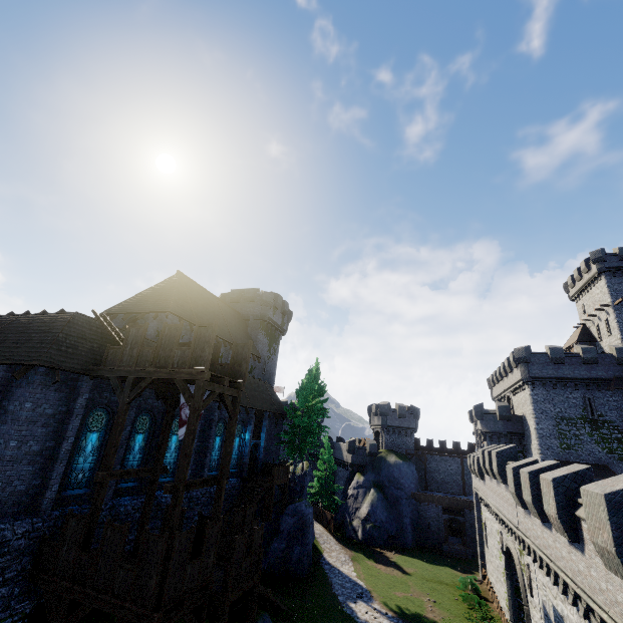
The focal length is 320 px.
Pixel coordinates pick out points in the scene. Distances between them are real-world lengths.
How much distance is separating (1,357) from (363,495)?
43116mm

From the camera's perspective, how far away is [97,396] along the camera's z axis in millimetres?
16469

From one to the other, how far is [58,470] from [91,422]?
2409 mm

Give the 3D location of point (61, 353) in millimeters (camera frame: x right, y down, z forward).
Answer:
(-11524, 1947, 14803)

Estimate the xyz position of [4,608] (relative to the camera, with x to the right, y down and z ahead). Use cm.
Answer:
(-1119, 1082, 1180)

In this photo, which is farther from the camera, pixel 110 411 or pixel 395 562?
pixel 395 562

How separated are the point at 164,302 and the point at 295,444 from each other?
20.0 meters

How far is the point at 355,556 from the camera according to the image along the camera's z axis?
34.8m

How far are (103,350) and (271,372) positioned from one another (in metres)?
25.8

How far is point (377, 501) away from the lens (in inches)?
1663

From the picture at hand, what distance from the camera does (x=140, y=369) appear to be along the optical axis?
1467 cm

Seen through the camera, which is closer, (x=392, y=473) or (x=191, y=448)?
(x=191, y=448)

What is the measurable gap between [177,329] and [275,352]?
28532 mm

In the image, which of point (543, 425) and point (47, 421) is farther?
point (543, 425)

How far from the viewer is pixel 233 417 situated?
1559cm

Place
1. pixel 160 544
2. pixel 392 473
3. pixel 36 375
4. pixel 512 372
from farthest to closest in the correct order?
pixel 392 473 > pixel 512 372 > pixel 36 375 > pixel 160 544

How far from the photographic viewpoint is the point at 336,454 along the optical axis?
188ft

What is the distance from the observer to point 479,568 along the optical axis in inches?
1380

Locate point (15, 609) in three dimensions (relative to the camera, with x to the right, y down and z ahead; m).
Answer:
(-11.08, 11.14, 12.12)

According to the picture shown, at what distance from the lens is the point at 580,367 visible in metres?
35.5

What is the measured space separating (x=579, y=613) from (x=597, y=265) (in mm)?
47131

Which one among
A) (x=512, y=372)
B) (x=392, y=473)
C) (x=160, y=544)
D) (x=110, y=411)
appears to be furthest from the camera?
(x=392, y=473)

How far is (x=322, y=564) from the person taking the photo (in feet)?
107
